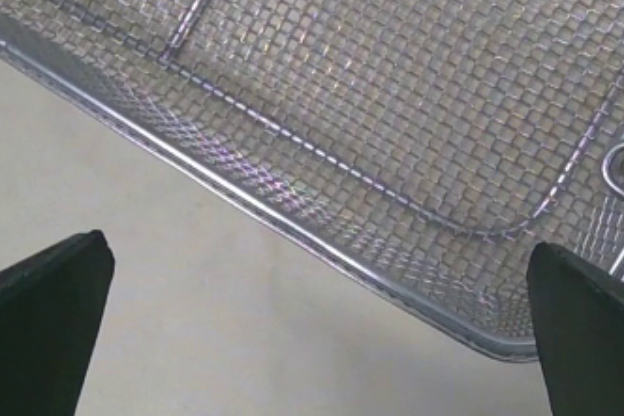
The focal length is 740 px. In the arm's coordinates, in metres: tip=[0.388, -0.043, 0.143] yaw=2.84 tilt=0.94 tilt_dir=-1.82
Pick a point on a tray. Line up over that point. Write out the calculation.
Tray: pixel (442, 8)
Going straight down, the gripper lands at: (342, 243)
Offset right in the picture ≈ 0.031 m
Offset up in the picture ≈ 0.084 m
Picture right, in the arm's axes = (cos(yaw), sin(yaw)) = (cos(2.84), sin(2.84)) = (-0.955, 0.297)
Picture up, in the arm's axes = (-sin(yaw), cos(yaw)) = (-0.297, -0.955)
Move = offset right × picture right + offset up × picture up = 0.031 × (-0.955, 0.297) + 0.084 × (-0.297, -0.955) = (-0.055, -0.071) m
Goal = tip + move = (0.388, -0.043) + (-0.055, -0.071) = (0.333, -0.114) m
Distance to move = √((-0.055)² + (-0.071)²) = 0.090 m
Lined up already (within 0.02 m)? 0.090 ≥ 0.02, so no
